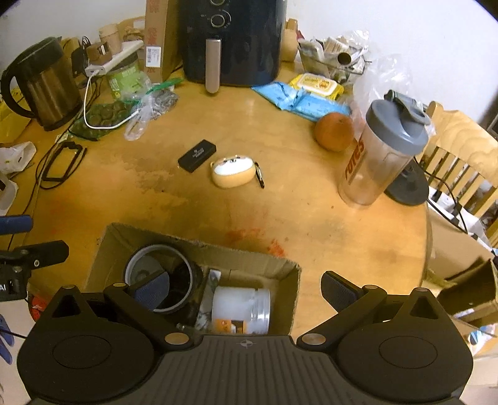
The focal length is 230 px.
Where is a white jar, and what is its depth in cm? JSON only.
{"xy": [241, 306], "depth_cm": 23.5}
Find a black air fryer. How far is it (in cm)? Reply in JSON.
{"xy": [232, 40], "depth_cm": 41.2}
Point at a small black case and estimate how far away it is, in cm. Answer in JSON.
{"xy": [196, 155], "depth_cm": 39.1}
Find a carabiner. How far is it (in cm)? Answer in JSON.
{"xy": [260, 175], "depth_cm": 36.4}
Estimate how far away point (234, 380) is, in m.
0.040
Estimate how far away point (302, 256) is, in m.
0.325
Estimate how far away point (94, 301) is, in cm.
7.2
